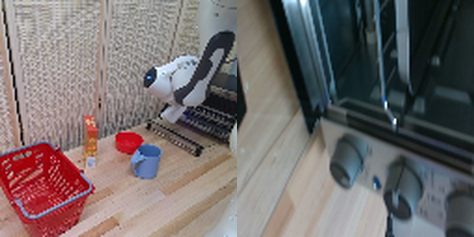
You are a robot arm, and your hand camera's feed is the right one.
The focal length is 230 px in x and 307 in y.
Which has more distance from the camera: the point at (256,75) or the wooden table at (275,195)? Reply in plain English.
The more distant is the wooden table at (275,195).

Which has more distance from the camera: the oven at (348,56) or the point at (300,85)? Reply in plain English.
The more distant is the oven at (348,56).

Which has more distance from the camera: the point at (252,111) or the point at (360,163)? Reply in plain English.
The more distant is the point at (360,163).

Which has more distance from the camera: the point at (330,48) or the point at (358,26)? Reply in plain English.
The more distant is the point at (358,26).

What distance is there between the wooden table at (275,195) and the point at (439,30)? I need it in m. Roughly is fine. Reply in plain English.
My estimate is 0.23 meters.

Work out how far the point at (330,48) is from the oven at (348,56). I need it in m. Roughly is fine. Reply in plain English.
Somewhere around 0.04 meters.

